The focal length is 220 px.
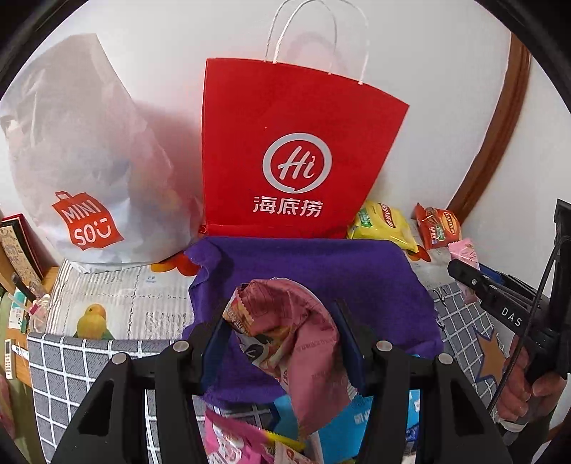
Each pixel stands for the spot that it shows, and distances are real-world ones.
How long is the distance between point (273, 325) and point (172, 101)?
0.333 metres

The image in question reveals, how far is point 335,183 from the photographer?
275 millimetres

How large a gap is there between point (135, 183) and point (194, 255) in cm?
12.4

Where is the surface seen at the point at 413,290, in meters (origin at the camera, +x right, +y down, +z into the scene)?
(0.221, 0.071, 0.317)

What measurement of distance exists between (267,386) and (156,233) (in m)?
0.224

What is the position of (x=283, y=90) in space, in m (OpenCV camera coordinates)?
(0.001, -0.156, 0.177)

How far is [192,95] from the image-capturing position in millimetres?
244

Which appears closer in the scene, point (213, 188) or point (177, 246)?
point (213, 188)

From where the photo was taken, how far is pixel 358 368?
6.7cm

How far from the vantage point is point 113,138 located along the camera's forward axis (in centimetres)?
14.0

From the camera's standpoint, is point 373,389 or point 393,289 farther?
point 393,289

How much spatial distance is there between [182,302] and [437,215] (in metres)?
0.610

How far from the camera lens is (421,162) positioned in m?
0.414

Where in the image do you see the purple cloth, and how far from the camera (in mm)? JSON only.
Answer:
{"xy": [321, 264], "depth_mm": 347}

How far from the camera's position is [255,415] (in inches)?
7.43

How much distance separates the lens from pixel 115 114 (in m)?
0.134

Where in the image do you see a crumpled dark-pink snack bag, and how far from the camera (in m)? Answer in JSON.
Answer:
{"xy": [303, 339], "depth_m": 0.085}

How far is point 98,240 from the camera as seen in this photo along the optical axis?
0.681 feet

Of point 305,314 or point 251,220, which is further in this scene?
point 251,220

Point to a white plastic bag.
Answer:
(82, 160)
